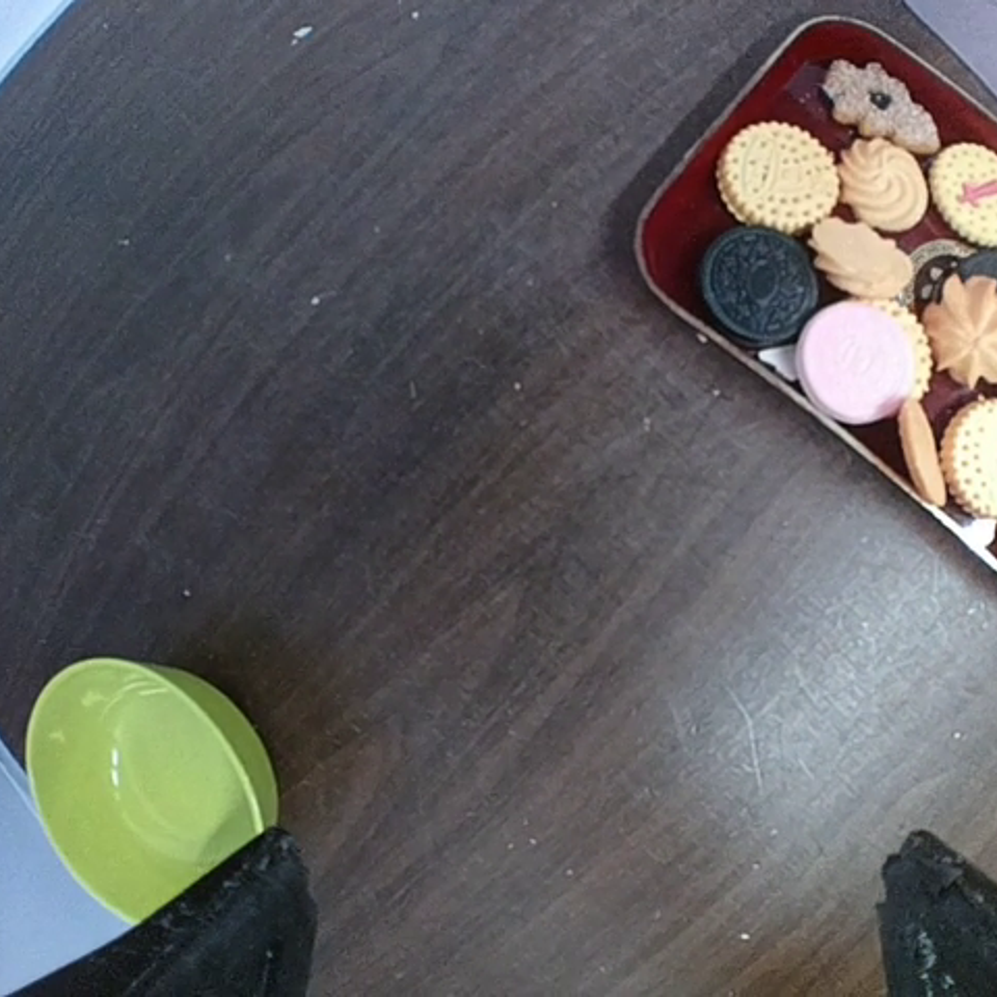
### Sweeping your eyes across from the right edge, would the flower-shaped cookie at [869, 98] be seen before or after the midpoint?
before

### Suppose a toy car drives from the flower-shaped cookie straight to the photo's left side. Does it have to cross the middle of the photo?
yes

